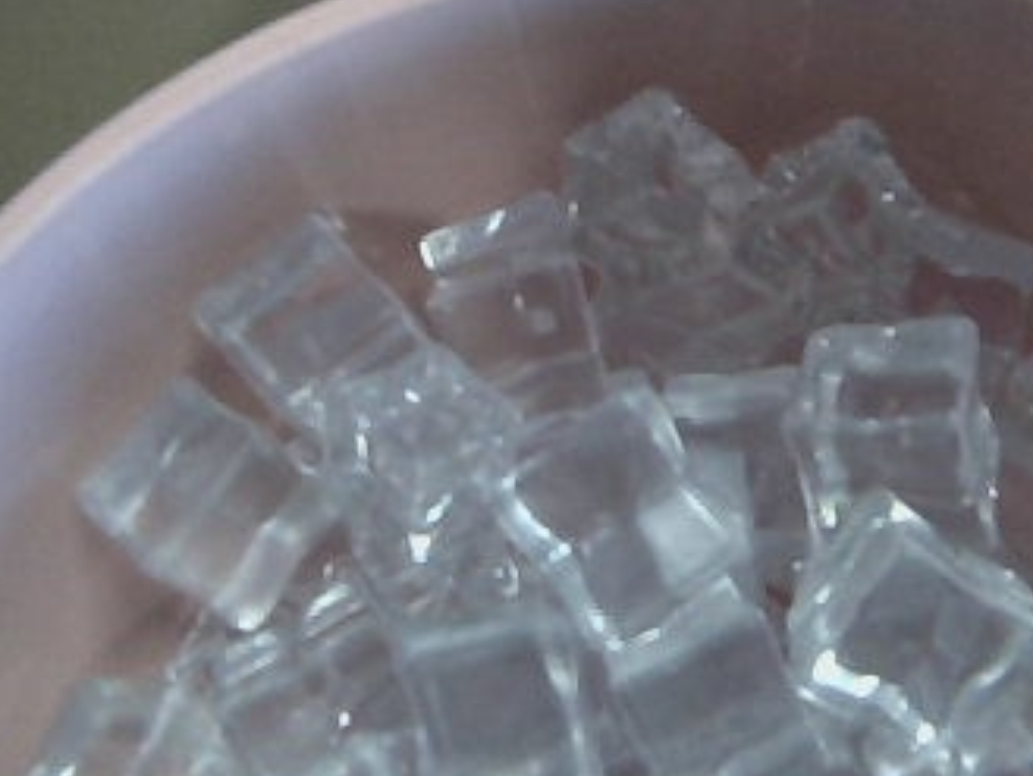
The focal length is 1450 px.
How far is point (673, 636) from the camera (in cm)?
17.5
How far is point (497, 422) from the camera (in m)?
0.183
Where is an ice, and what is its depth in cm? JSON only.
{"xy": [208, 504], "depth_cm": 19.0}
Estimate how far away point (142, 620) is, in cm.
19.6
